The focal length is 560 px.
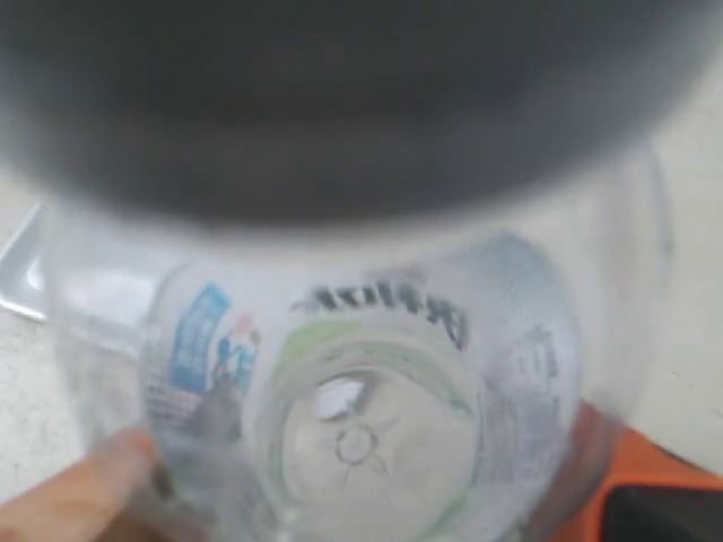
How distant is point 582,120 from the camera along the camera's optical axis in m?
0.386

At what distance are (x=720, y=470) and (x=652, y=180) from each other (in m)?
0.182

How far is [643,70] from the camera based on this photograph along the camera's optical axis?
15.56 inches

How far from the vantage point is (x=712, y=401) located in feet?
0.976

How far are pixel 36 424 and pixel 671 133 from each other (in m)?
0.450

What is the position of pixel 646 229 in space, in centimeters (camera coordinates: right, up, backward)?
(18.1, 1.1, -35.4)

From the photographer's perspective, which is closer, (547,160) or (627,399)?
(627,399)

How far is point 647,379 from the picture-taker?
1.005ft

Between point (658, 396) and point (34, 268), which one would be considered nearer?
point (658, 396)

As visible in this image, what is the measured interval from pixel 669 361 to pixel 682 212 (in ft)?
0.342

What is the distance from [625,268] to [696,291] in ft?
0.132

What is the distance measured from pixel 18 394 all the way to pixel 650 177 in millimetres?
423

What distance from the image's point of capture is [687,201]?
0.363 m

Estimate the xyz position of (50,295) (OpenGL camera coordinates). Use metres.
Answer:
(-0.203, -0.032, -0.368)

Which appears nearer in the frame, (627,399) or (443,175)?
(627,399)

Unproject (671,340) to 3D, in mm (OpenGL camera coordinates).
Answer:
(175, -53, -316)

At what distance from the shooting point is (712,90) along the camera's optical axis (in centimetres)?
41.0

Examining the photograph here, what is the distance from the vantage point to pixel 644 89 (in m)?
0.397

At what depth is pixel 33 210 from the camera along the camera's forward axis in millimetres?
415

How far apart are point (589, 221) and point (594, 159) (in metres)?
0.051

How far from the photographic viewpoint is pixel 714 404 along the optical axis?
29.6cm
